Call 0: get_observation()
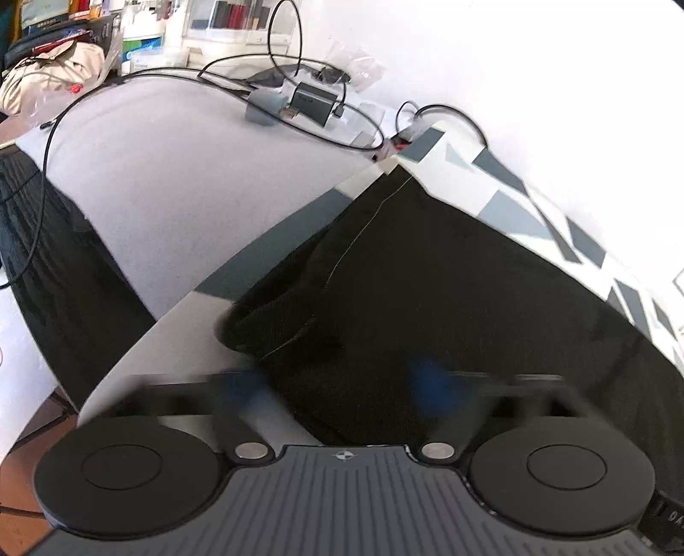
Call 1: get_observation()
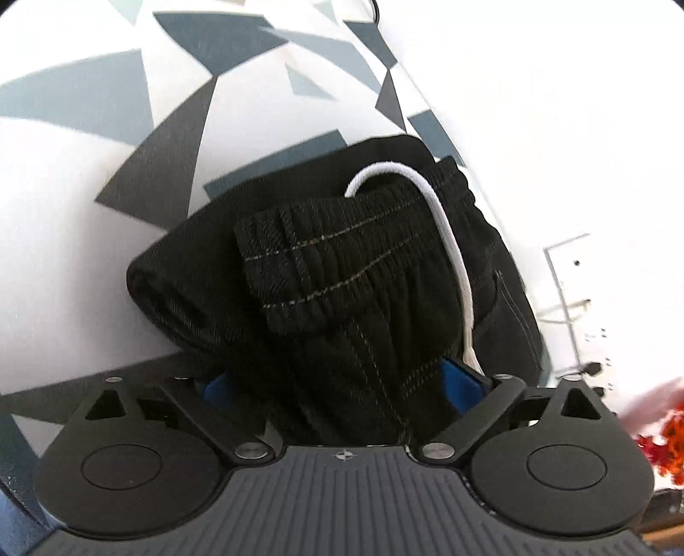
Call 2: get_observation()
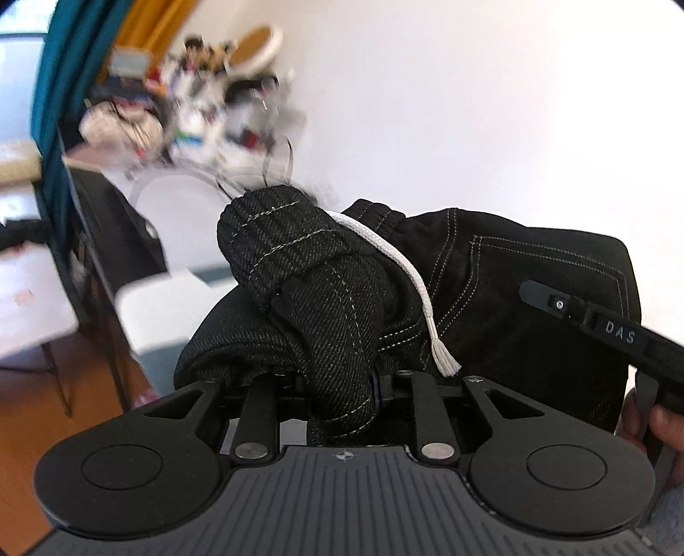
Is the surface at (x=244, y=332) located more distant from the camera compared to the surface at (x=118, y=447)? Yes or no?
Yes
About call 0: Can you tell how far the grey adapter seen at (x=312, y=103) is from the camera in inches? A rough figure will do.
Roughly 14 in
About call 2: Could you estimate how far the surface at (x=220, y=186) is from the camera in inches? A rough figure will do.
Roughly 24 in
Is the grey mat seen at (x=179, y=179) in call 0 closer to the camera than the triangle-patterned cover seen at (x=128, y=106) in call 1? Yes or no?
No
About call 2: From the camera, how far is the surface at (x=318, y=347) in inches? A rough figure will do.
Roughly 4 in
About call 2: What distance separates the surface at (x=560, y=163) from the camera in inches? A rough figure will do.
Roughly 22 in
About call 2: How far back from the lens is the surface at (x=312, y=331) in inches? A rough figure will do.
Roughly 4 in
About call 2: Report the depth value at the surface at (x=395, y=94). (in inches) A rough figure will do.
Roughly 27 in
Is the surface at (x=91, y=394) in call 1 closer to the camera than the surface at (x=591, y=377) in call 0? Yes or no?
Yes
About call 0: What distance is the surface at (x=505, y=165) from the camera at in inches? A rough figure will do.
Roughly 19 in
